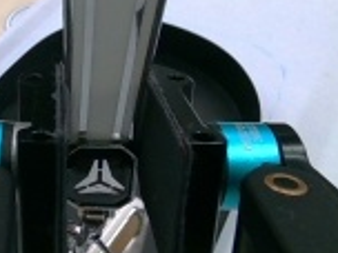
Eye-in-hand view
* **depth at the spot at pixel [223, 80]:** 0.339 meters
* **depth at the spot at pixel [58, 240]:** 0.083 meters
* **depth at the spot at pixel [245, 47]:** 0.375 meters
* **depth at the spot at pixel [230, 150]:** 0.078 meters
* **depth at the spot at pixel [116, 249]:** 0.100 meters
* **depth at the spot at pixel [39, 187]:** 0.077 meters
